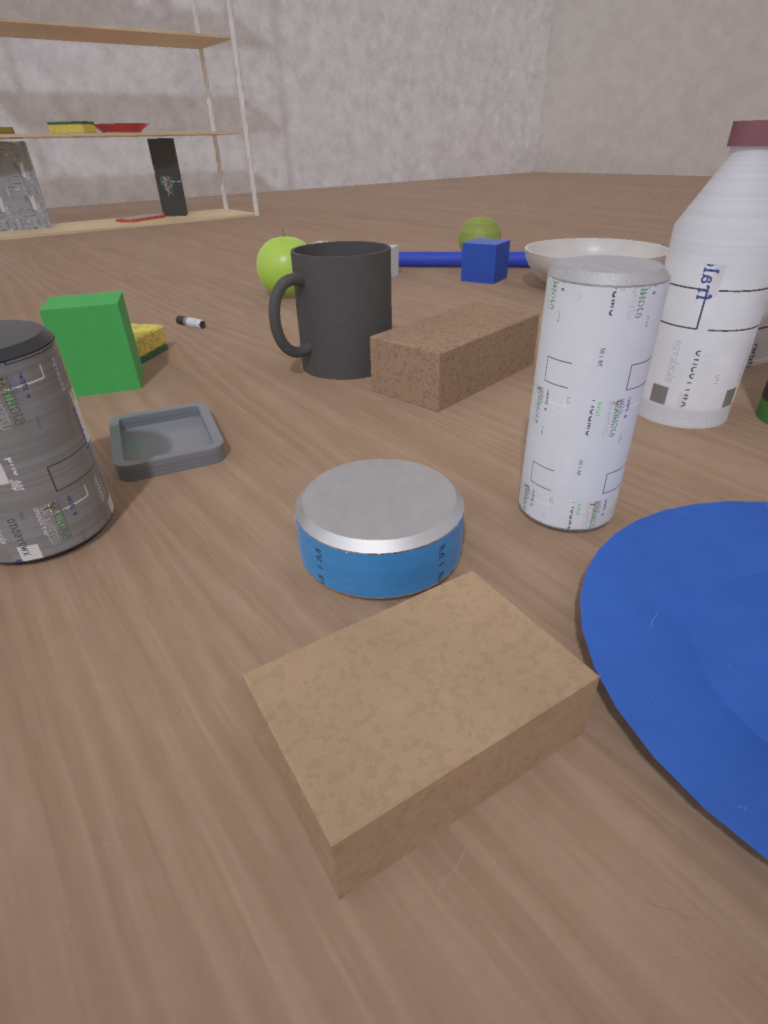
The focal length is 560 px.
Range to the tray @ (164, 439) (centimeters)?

41

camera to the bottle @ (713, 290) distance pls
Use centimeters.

36

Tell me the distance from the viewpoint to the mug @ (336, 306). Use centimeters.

48

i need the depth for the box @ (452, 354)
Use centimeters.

44

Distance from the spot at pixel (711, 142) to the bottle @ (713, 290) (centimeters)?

327

